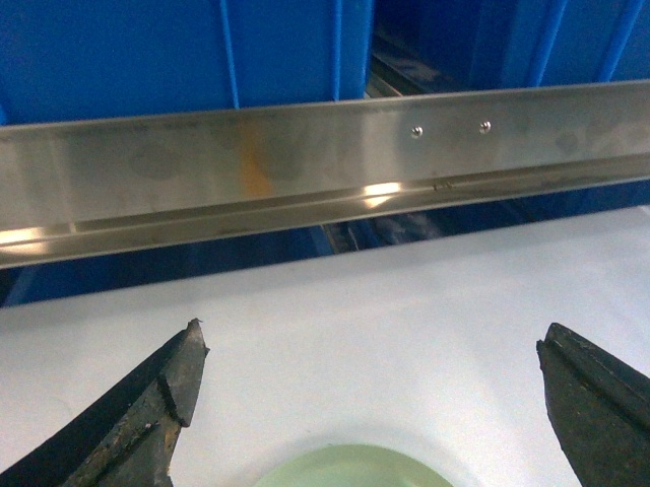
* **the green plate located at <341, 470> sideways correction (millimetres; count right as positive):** -3
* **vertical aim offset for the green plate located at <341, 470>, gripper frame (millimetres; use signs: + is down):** 197
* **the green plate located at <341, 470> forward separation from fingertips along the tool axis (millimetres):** 86
